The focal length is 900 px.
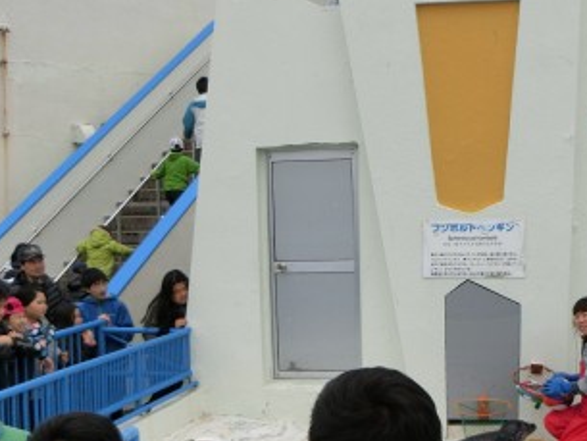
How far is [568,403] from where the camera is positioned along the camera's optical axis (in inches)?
250

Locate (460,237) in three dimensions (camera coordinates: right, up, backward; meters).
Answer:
(1.36, -0.14, -7.24)

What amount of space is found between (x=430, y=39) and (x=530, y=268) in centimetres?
202

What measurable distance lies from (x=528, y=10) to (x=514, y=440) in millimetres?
3350

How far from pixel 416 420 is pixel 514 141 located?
552cm

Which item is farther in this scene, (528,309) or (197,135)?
(197,135)

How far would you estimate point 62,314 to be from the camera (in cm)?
744

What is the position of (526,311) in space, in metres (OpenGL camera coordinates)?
(1.86, -0.72, -7.05)

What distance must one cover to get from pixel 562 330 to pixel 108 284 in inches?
181

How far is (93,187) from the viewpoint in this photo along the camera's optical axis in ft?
42.1

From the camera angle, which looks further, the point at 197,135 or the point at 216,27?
the point at 197,135

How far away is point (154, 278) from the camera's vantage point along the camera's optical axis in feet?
32.8

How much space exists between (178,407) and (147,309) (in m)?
1.85

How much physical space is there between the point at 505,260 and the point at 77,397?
11.2 feet

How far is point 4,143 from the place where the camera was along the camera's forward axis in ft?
43.6

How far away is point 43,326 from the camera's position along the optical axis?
679 centimetres

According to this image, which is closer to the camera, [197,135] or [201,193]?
[201,193]

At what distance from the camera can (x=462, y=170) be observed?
287 inches

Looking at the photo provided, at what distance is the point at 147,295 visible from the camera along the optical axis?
33.0ft

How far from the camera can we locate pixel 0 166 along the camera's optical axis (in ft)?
43.4

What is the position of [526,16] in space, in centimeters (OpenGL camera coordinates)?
(184, 160, -706)
